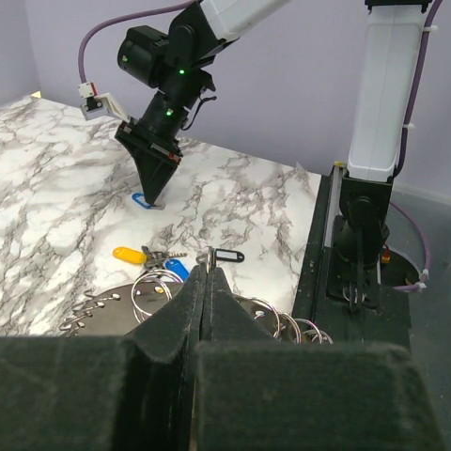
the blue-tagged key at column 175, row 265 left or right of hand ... left
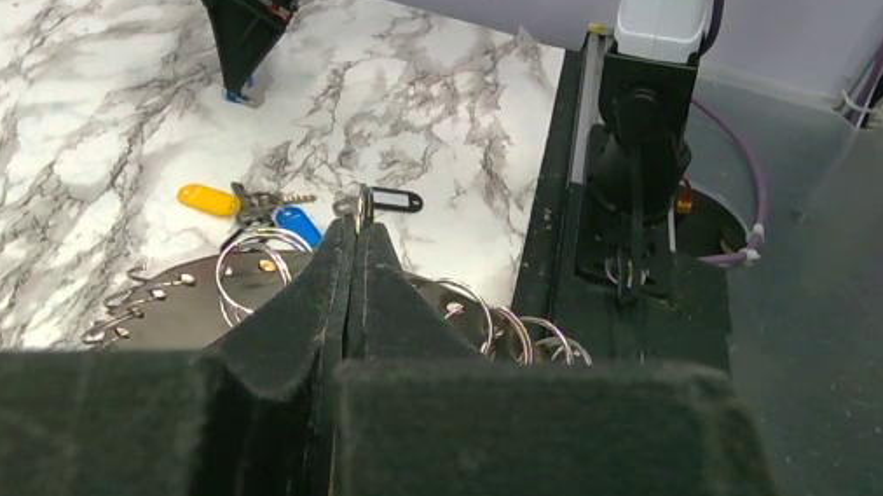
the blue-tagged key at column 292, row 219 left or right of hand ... left
